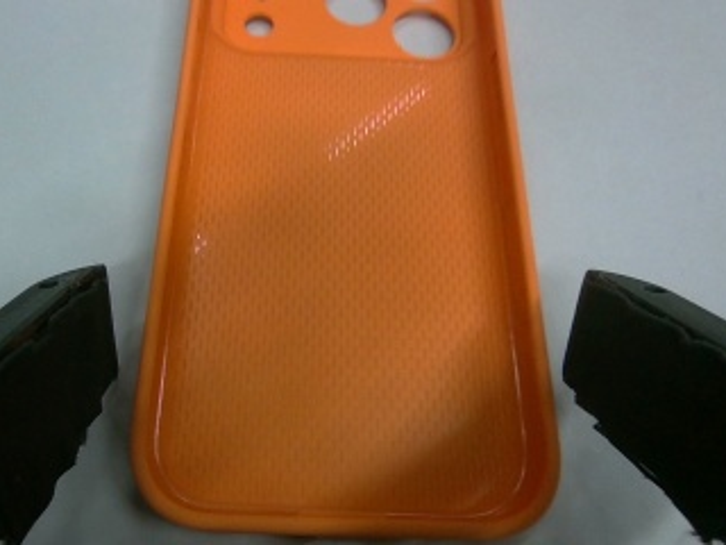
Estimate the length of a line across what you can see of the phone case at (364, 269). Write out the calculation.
Physical size ≈ 7.9 cm
Edges: (155, 269), (534, 269)
Size in the image = 534 - 155 = 379 px
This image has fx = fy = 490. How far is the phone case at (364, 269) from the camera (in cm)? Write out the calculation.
Distance = focal length × physical size / size in the image = 490 × 7.9 / 379 = 10.2 cm
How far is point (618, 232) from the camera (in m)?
0.114
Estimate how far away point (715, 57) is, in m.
0.133
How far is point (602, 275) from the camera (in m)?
0.081
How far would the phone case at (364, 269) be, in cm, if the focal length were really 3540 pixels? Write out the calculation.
Distance = focal length × physical size / size in the image = 3540 × 7.9 / 379 = 73.8 cm
